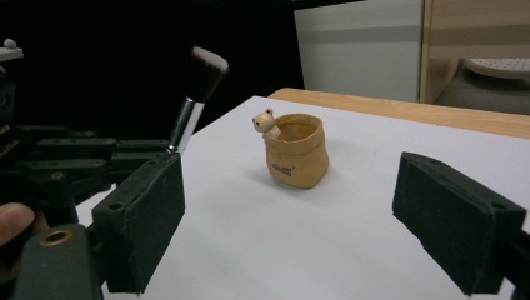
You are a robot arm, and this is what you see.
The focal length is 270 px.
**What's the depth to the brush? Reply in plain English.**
The brush sits about 171 millimeters away.

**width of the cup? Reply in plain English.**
It measures about 77 millimeters.

